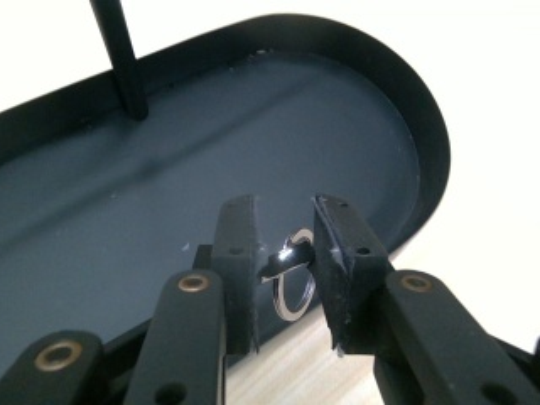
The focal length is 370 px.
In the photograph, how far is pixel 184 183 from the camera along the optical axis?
0.201 meters

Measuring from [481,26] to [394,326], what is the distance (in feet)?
1.013

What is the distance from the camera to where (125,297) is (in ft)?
0.571

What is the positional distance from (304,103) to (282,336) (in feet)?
0.459

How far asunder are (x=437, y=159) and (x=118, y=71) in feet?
0.589

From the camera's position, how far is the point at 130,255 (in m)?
0.182

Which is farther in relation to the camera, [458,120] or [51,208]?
[458,120]

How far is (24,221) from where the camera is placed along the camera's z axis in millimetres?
178

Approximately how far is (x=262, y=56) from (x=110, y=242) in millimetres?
151

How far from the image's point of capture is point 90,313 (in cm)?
16.9

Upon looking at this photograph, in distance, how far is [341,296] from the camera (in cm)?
8.1

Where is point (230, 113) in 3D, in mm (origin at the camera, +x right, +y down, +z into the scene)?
(-24, -54, 222)

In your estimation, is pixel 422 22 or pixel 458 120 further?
pixel 422 22

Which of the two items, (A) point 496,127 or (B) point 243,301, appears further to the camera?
(A) point 496,127

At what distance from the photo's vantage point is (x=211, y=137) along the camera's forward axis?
0.700 feet

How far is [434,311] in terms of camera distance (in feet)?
0.213

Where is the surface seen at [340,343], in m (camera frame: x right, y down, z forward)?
(0.016, 0.032, 0.084)
